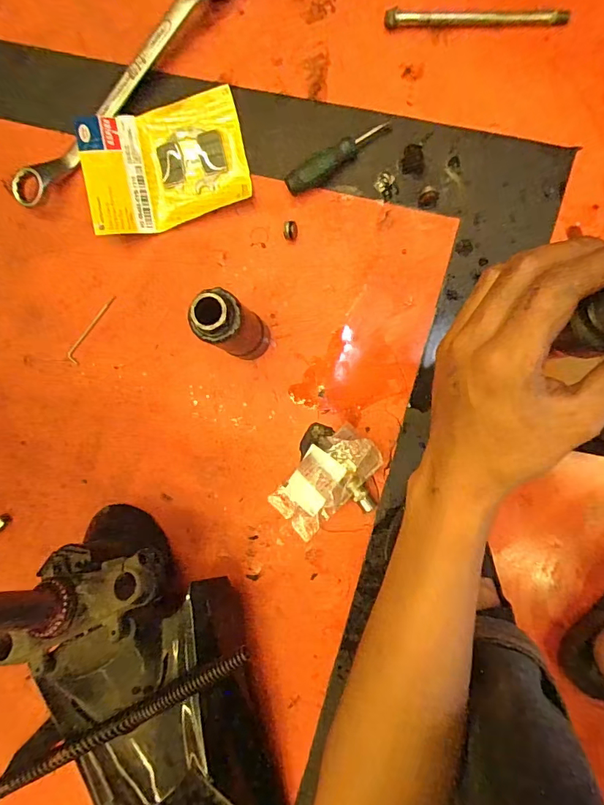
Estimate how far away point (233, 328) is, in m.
0.43
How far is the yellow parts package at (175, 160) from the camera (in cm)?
53.9
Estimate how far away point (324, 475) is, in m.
0.49
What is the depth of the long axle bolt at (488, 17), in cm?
50.2
